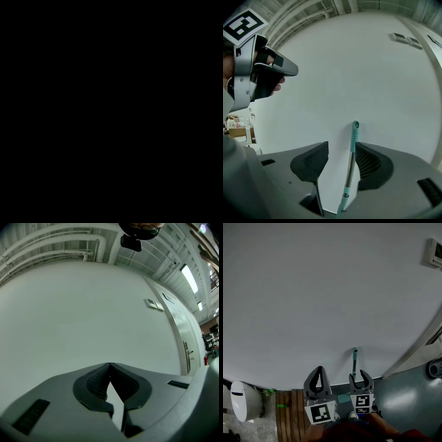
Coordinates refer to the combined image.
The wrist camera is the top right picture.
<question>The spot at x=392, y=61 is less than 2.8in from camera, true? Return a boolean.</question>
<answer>false</answer>
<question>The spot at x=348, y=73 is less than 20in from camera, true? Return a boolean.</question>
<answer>true</answer>
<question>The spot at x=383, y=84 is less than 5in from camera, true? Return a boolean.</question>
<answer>false</answer>
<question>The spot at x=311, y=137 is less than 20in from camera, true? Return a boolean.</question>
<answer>true</answer>
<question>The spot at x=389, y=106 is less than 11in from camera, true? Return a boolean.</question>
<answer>true</answer>
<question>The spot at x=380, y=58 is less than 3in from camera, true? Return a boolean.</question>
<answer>false</answer>
